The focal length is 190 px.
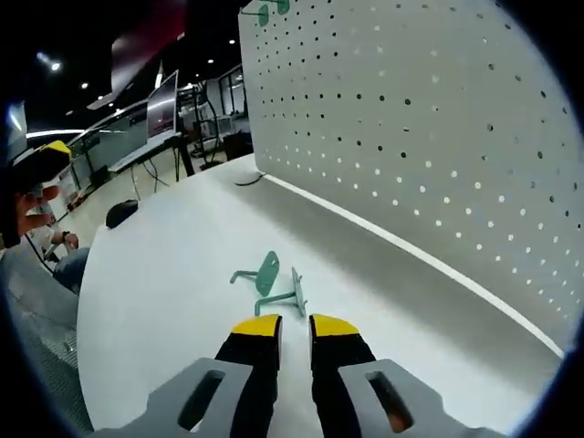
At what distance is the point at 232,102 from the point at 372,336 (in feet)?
19.94

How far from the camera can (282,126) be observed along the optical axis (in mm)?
264

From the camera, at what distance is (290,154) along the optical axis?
0.28 metres

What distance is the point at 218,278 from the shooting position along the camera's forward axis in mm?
181

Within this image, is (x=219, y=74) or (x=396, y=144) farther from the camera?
(x=219, y=74)

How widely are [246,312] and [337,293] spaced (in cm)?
8.0

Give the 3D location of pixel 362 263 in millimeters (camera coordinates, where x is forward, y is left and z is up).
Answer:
(183, -68, -38)

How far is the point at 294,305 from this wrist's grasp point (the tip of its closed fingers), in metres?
0.03

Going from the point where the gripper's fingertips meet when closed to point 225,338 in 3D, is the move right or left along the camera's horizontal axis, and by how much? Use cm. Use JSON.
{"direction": "left", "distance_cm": 6.7}

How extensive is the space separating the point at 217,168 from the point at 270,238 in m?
0.35

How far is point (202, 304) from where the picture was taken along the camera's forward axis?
156 millimetres

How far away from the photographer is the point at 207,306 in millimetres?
154

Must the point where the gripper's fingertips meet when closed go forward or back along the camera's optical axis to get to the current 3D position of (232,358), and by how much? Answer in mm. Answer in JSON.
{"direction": "back", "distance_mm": 69}

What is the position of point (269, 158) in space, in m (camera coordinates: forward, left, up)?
(0.333, 0.046, 0.122)

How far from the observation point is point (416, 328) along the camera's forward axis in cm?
11.8

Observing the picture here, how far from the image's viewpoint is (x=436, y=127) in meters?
0.11

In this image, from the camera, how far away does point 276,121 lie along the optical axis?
0.27 meters

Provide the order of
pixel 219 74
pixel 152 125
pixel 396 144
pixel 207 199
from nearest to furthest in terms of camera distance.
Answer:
1. pixel 396 144
2. pixel 207 199
3. pixel 152 125
4. pixel 219 74

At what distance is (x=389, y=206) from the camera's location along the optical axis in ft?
0.62

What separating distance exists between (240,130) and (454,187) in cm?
288.9

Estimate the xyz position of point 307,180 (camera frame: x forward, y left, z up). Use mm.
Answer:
(280, -18, 68)

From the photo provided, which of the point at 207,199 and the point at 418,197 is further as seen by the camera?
the point at 207,199

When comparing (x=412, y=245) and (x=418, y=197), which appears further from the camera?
(x=412, y=245)

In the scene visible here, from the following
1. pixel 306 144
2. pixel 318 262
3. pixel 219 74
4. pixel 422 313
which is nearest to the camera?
pixel 422 313

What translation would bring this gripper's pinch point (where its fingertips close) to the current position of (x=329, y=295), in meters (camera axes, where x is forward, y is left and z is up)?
(0.031, -0.019, -0.005)

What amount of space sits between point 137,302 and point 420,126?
1.092 ft

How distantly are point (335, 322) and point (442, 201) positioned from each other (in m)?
0.14
